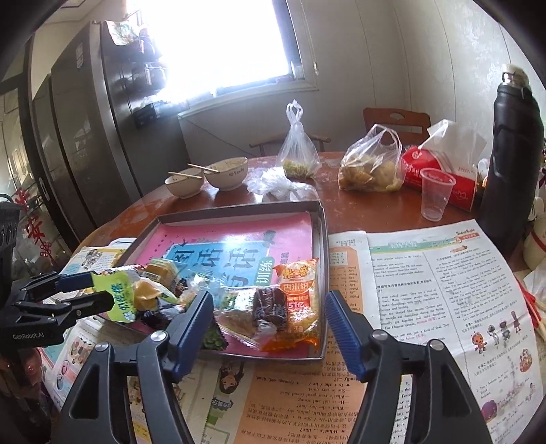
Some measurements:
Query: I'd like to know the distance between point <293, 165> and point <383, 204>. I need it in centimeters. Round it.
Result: 24
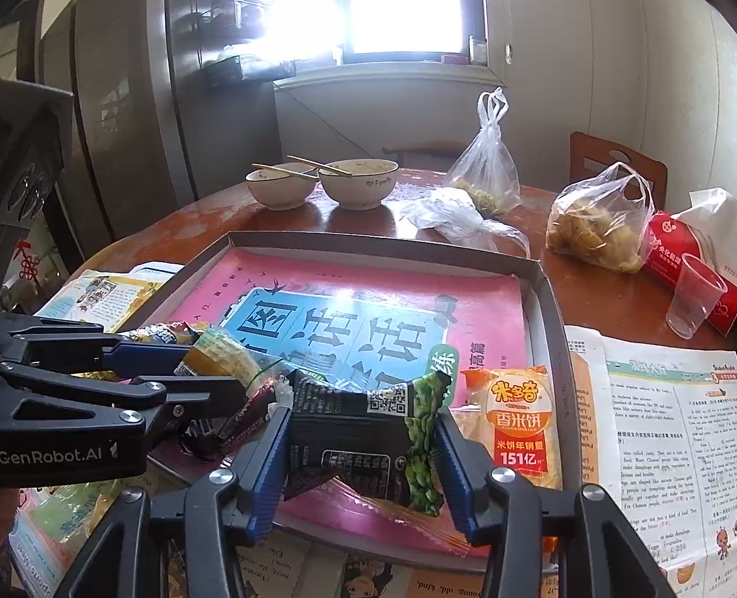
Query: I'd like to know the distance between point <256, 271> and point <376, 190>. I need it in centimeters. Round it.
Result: 21
